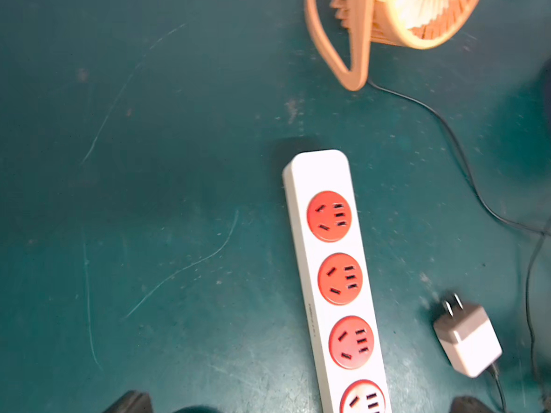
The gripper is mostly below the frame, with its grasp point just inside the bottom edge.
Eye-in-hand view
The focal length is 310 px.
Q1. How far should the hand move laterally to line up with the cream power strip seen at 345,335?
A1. right 3.2 cm

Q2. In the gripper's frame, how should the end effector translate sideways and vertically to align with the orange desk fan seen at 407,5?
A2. right 7.4 cm; up 12.3 cm

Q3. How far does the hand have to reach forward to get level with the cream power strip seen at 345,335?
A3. ~11.1 cm

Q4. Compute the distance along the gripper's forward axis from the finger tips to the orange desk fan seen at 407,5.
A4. ~20.1 cm

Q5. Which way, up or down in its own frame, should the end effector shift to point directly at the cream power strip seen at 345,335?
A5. down

